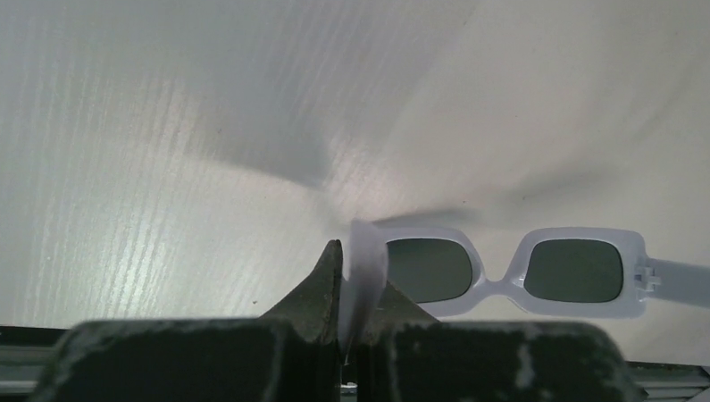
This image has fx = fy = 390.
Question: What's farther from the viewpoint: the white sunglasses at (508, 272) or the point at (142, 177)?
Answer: the white sunglasses at (508, 272)

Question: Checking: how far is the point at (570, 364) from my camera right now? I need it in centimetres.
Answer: roughly 3.1 centimetres

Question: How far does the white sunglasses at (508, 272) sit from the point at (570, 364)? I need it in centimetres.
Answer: roughly 17.4 centimetres

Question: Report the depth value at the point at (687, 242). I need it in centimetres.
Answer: roughly 29.3 centimetres

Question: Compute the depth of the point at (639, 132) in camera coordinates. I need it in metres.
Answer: roughly 0.203 metres

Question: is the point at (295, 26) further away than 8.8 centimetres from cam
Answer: yes

